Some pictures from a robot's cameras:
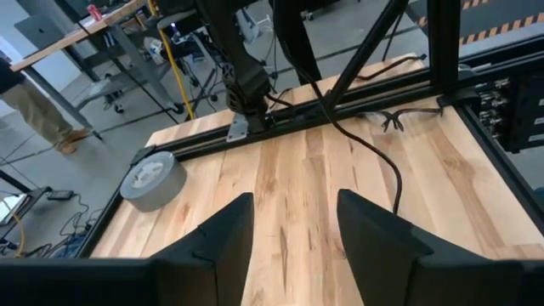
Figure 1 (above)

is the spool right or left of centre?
left
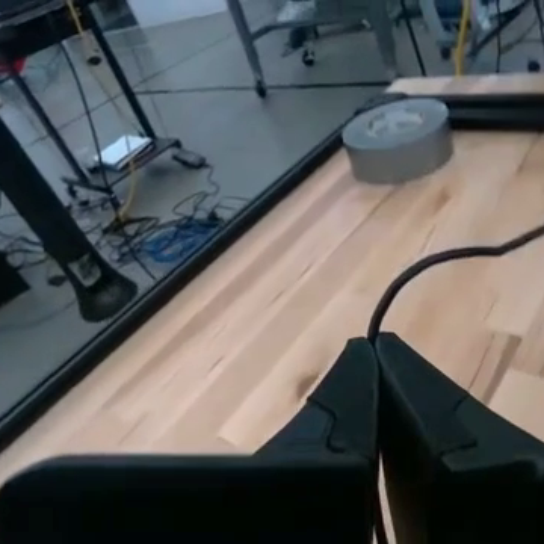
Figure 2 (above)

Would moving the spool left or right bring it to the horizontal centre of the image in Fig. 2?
left
